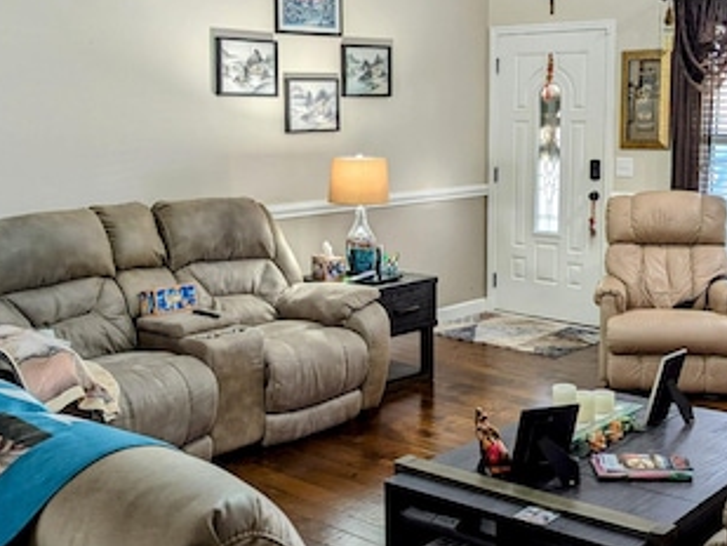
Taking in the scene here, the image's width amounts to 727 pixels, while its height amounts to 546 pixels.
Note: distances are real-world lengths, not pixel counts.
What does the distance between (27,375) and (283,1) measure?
3.11m

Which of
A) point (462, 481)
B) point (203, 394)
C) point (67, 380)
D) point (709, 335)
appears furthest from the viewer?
point (709, 335)

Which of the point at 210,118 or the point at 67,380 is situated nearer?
the point at 67,380

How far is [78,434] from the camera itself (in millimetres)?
1558

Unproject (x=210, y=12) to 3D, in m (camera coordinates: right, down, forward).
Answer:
(-0.82, -1.40, 5.48)

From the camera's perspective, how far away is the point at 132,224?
4903 millimetres

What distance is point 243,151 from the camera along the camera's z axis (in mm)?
5729

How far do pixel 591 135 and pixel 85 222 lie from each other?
3459mm

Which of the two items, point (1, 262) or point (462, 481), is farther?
point (1, 262)

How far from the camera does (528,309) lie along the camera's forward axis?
7.20 metres

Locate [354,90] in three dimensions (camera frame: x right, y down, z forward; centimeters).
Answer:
(-6, -113, 625)

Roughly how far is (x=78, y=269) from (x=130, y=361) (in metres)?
0.60

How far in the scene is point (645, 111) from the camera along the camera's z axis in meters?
6.33

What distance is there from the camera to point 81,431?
1571 mm

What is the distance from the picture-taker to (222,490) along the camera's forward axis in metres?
1.34

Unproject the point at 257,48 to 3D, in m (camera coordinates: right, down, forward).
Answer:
(-0.59, -1.26, 5.71)

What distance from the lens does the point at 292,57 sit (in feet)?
19.3

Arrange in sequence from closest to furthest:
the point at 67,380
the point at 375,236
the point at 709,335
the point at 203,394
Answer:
the point at 67,380
the point at 203,394
the point at 709,335
the point at 375,236

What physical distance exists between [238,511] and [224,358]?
307 centimetres

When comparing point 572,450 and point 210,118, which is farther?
point 210,118

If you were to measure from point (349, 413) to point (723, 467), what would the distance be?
7.23ft

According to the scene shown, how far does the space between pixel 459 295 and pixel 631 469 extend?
4.26m

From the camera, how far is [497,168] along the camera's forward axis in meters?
7.22
